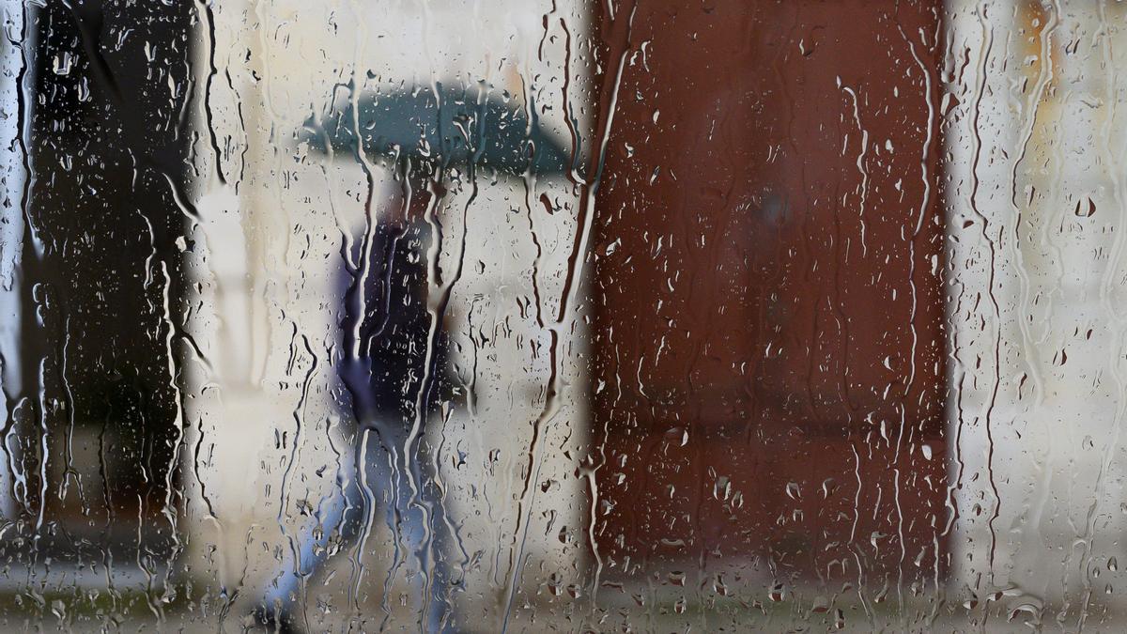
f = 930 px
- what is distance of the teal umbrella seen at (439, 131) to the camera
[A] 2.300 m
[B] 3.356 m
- B
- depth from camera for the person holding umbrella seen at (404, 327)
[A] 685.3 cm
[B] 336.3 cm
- B
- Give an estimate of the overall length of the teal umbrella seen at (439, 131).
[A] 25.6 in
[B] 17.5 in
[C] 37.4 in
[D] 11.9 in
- C
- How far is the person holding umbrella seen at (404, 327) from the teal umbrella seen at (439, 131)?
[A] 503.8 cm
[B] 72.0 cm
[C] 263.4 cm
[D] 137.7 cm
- B
